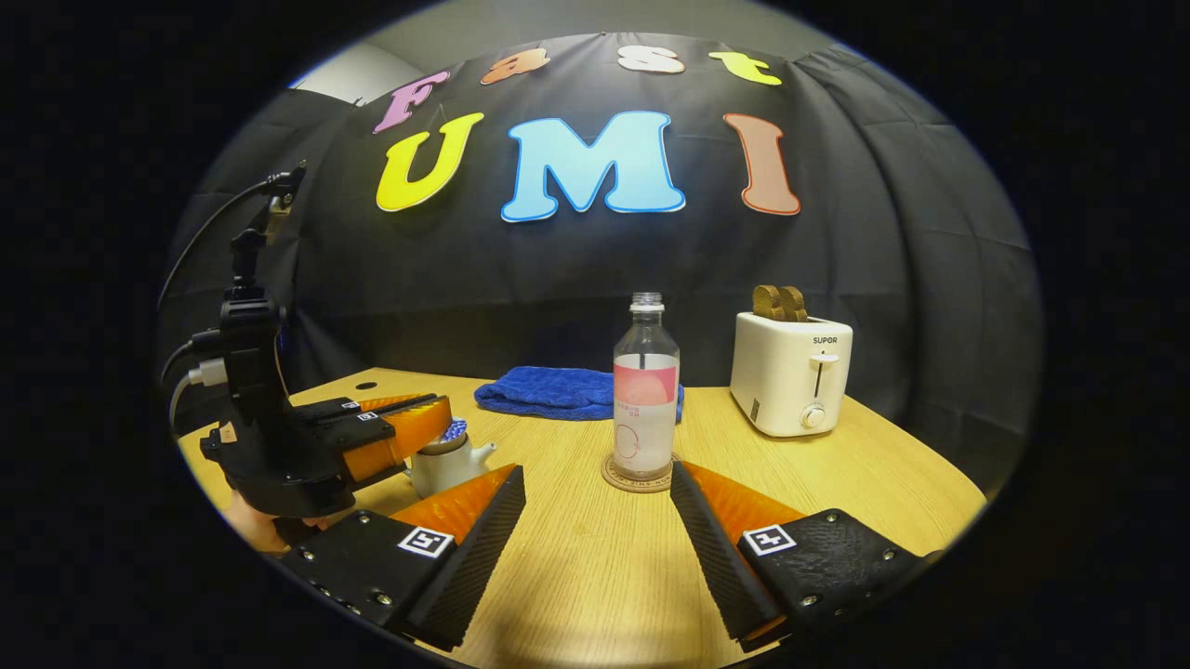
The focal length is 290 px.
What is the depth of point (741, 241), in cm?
46.1
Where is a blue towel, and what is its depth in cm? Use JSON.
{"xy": [535, 391], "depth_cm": 42.0}
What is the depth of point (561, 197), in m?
0.477
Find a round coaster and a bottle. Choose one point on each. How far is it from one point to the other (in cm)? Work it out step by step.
Round coaster: pixel (638, 486), depth ≈ 23.4 cm
Bottle: pixel (646, 349), depth ≈ 22.1 cm
Offset in the image plane ≈ 14.0 cm
Depth offset = 23.4 - 22.1 = 1.3 cm
Distance = sqrt(offset in the image plane^2 + depth offset^2) = sqrt(14.0^2 + 1.3^2) = 14.1 cm
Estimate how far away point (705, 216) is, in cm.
45.9
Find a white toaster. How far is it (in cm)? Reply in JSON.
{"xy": [791, 363], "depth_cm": 27.0}
